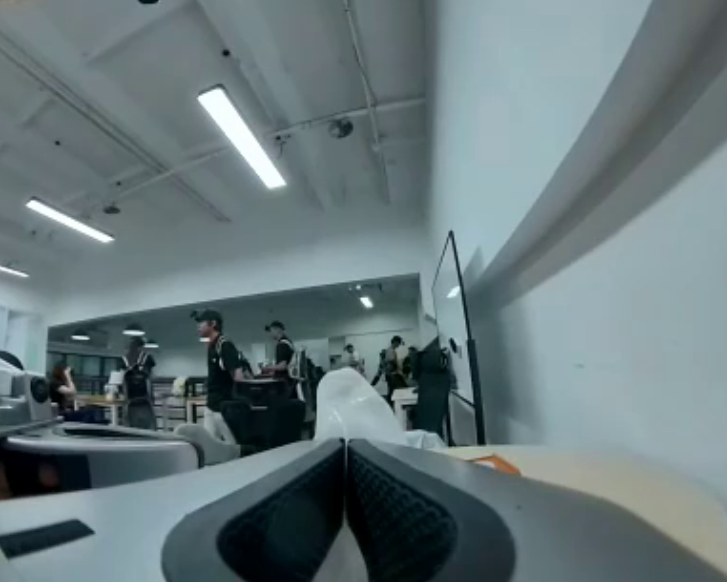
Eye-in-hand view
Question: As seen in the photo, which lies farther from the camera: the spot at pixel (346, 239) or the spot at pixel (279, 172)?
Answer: The spot at pixel (346, 239).

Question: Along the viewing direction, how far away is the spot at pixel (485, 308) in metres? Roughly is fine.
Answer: Looks like 2.0 meters.

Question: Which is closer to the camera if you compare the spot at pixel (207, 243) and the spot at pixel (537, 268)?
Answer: The spot at pixel (537, 268), I think.

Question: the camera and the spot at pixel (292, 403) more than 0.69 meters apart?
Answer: yes

